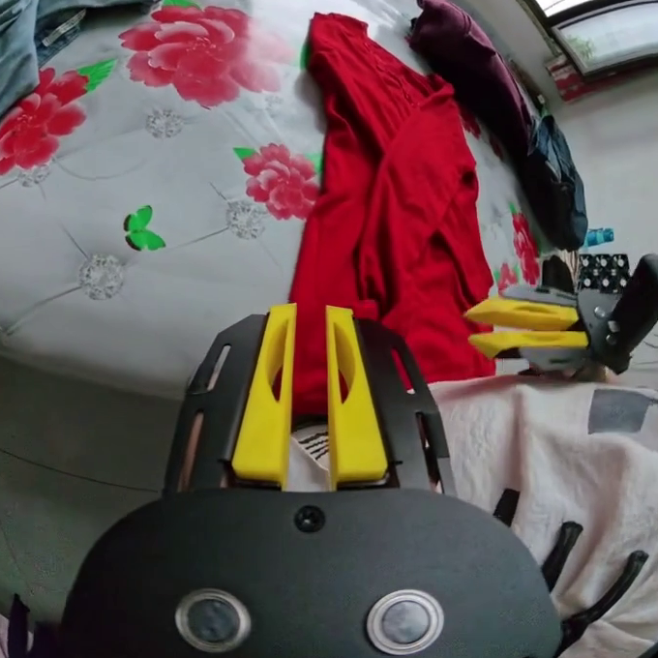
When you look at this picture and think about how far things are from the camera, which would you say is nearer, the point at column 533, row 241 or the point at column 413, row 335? point at column 413, row 335
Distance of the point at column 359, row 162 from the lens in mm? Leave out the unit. 274
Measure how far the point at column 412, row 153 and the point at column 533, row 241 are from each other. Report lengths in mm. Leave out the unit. 570
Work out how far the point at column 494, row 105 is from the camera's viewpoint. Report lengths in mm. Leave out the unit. 451
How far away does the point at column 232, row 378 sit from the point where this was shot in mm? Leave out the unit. 83
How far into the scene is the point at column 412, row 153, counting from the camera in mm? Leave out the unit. 312
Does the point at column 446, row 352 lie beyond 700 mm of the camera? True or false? False
